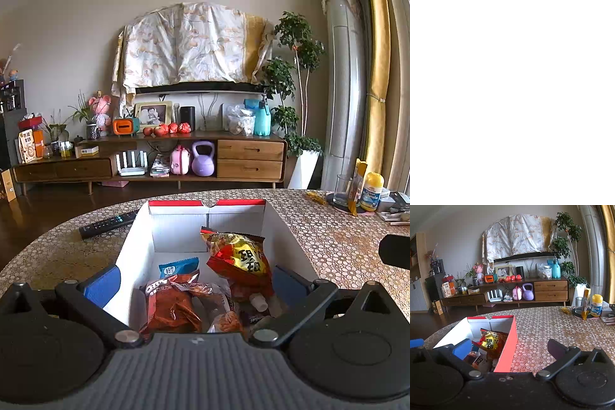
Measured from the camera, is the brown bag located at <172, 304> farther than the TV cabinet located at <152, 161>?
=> No.
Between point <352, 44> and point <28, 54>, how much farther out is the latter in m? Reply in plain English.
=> It's 0.36 m deeper.
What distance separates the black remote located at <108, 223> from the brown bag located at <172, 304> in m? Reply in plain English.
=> It's about 0.31 m.
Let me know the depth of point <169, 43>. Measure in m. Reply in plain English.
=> The camera is 1.52 m from point <169, 43>.
